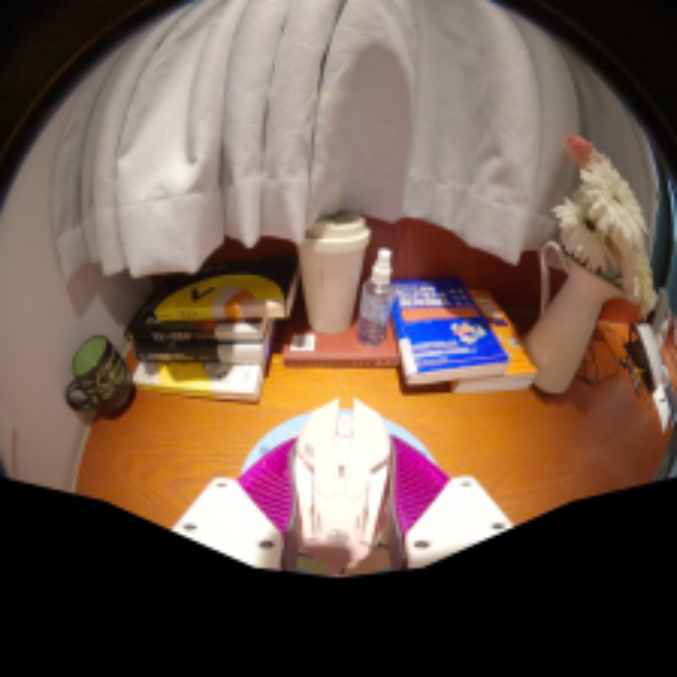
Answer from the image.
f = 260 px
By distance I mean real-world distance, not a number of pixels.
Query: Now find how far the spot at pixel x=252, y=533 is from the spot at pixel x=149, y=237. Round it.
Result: Estimated: 22 centimeters.
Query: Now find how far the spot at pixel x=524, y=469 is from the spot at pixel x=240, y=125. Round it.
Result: Estimated: 48 centimeters.
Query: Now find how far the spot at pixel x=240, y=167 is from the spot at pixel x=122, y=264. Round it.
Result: Estimated: 15 centimeters.
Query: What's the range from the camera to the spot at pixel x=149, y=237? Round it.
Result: The spot at pixel x=149, y=237 sits about 17 centimeters away.
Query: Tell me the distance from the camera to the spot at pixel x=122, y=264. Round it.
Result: The depth is 19 centimeters.
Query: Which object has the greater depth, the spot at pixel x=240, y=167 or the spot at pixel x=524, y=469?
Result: Farther: the spot at pixel x=524, y=469
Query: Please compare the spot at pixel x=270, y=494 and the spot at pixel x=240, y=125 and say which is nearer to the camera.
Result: The nearer one is the spot at pixel x=270, y=494.
